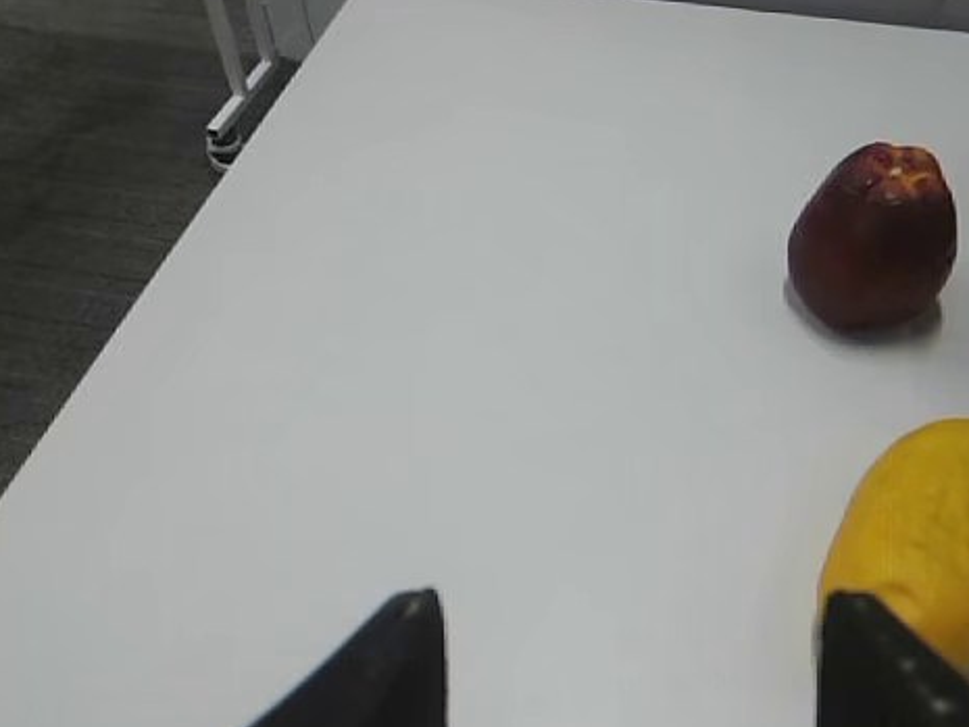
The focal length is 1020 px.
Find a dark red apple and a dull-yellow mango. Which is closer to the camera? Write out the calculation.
Dark red apple: pixel (874, 236), depth ≈ 41.5 cm
Dull-yellow mango: pixel (932, 532), depth ≈ 33.5 cm
Comparison: 33.5 < 41.5
Closer: dull-yellow mango
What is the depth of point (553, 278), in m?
0.477
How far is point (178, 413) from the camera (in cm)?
42.7
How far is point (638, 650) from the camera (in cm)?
35.8
